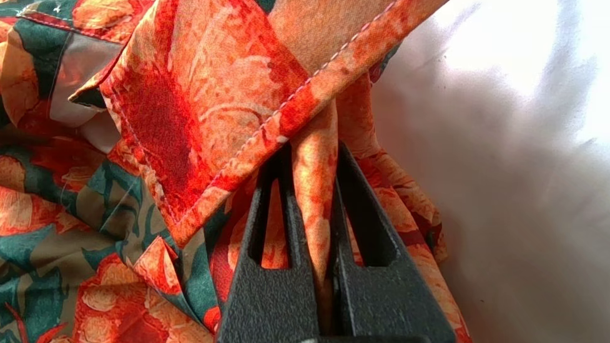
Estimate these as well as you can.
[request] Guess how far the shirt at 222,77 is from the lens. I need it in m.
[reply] 0.091 metres
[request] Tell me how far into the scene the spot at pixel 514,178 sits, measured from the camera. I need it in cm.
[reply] 18.7 centimetres
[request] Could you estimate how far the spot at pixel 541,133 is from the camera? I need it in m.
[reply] 0.185 metres
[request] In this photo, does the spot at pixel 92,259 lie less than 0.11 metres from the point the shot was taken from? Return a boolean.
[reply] False
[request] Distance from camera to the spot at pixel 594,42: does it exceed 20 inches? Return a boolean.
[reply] False
